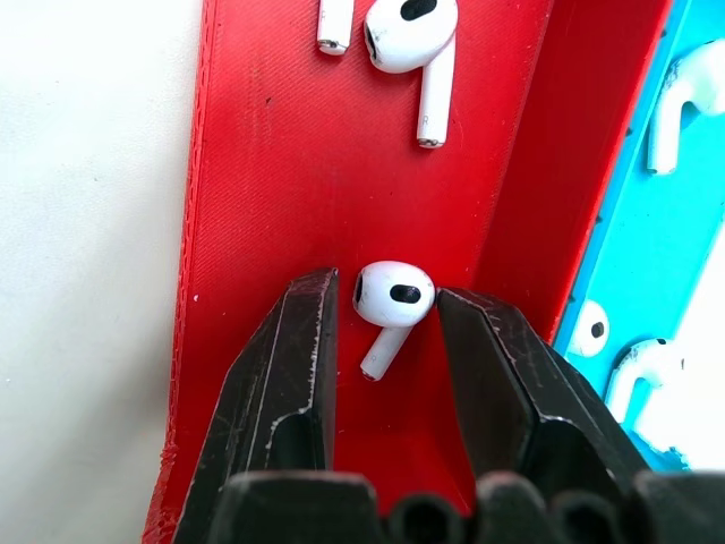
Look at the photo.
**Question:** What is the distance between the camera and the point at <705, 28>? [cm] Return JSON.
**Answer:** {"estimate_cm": 10.3}

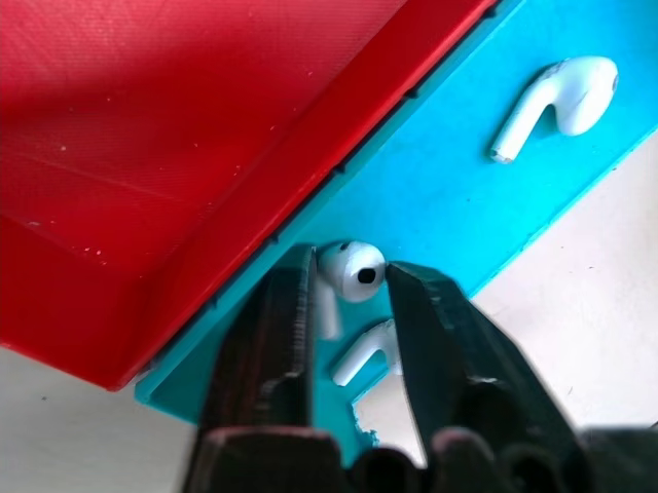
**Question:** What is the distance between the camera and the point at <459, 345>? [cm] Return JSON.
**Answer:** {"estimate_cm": 6.6}

